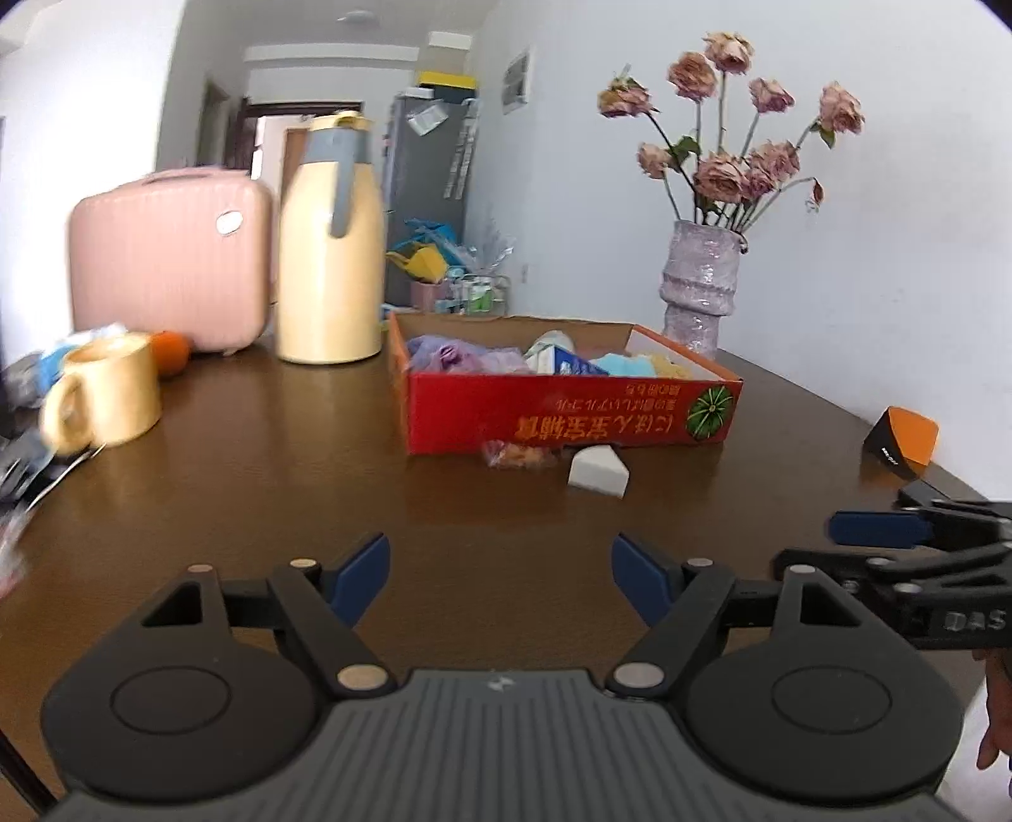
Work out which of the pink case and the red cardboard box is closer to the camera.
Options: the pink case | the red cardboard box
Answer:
the red cardboard box
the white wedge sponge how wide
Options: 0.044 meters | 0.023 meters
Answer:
0.044 meters
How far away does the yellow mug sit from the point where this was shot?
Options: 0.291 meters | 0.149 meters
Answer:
0.291 meters
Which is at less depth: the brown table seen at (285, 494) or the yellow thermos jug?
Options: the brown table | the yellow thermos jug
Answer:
the brown table
